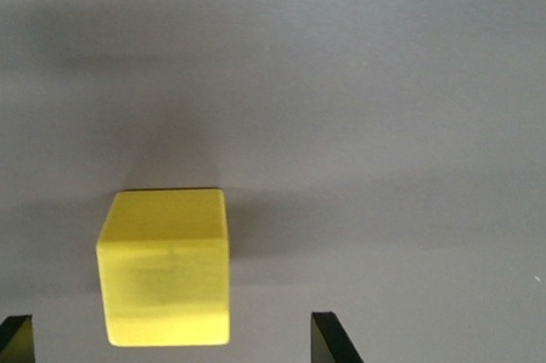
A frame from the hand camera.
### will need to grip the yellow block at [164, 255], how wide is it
4.8 centimeters.

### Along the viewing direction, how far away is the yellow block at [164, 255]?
17.3 centimeters.

